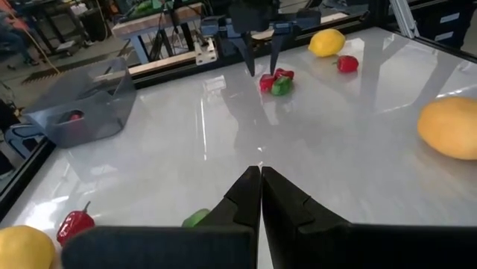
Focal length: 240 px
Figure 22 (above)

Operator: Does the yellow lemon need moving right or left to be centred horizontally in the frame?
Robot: left
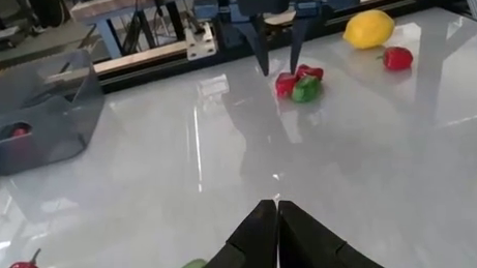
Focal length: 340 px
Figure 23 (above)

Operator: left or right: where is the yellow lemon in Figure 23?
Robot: right
